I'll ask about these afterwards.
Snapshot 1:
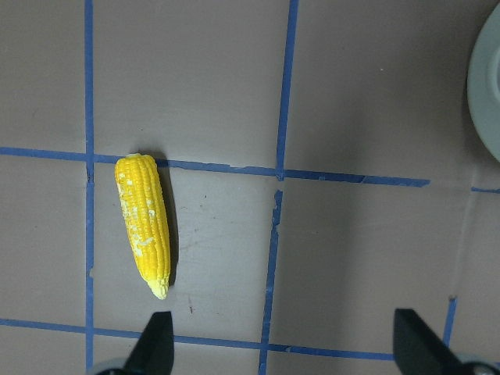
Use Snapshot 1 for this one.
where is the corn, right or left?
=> Left
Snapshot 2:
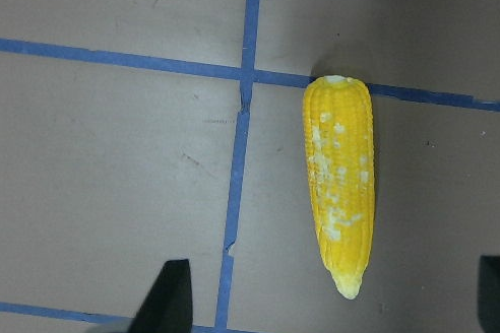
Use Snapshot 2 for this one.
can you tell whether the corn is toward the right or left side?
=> Right
